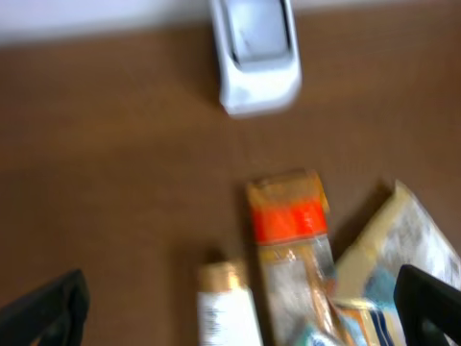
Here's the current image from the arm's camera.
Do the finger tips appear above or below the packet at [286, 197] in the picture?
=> Below.
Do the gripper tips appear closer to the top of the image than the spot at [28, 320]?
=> Yes.
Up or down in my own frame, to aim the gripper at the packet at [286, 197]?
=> Down.
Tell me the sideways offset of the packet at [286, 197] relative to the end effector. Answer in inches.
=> Right by 1.9 inches.
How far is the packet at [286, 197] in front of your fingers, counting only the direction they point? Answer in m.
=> Roughly 0.239 meters.
